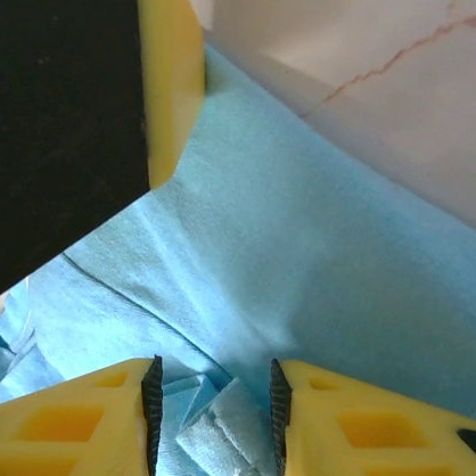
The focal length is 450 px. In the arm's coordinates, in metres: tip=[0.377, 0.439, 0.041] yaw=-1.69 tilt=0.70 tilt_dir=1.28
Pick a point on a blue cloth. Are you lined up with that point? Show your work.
Blue cloth: at (277, 249)
Spot straight below the gripper: (270, 335)
Error right in the image ~ -0.001 m
Error up in the image ~ 0.022 m
Image right, in the arm's axes = (cos(yaw), sin(yaw)) = (cos(-1.69), sin(-1.69)) = (-0.119, -0.993)
Image up, in the arm's axes = (-sin(yaw), cos(yaw)) = (0.993, -0.119)
Move = error right * image right + error up * image up = -0.001 * (-0.119, -0.993) + 0.022 * (0.993, -0.119) = (0.022, -0.002) m
New position = tip + move = (0.377, 0.439) + (0.022, -0.002) = (0.399, 0.437) m
Distance to move = sqrt(0.022**2 + (-0.002)**2) = 0.022 m
Lined up (within 0.02 m)? 0.022 >= 0.02, so no
